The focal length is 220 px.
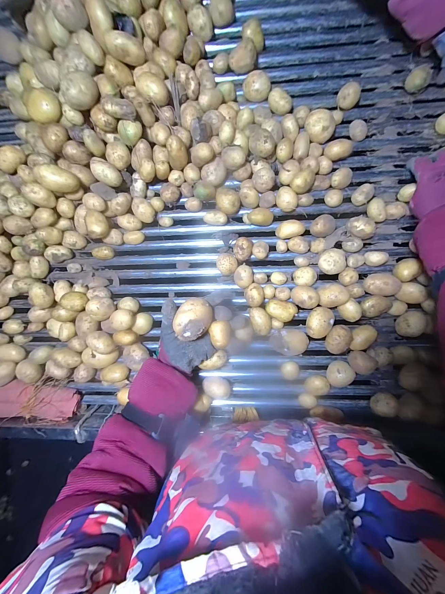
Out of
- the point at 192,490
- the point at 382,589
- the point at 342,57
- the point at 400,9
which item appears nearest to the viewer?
the point at 382,589

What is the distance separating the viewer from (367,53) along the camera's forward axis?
0.43 m

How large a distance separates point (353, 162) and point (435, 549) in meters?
0.53

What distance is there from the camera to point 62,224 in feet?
1.46

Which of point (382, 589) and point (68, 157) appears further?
point (68, 157)

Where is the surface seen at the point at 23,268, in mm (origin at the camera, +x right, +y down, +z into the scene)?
(-423, -60, 458)

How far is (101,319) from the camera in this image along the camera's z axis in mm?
430

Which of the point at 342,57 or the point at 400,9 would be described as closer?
the point at 400,9

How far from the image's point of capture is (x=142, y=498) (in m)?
0.28

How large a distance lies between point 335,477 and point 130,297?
41.7cm

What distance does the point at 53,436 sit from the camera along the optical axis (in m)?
0.42

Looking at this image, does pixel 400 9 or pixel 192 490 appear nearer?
pixel 192 490

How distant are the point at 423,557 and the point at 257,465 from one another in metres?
0.11

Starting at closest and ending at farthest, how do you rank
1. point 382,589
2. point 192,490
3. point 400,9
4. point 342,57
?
point 382,589, point 192,490, point 400,9, point 342,57

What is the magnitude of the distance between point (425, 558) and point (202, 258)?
0.44 metres

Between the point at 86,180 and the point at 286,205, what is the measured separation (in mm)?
386

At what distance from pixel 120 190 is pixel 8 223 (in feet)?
0.73

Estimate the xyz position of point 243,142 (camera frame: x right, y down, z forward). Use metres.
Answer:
(0.040, -0.288, 0.403)

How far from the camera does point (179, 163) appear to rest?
0.41 m

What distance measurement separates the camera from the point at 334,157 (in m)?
0.41

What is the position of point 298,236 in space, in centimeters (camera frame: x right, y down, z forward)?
(14.8, -11.7, 42.0)

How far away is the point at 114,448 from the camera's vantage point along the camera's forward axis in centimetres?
30.1

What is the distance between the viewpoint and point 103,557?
17.6 cm
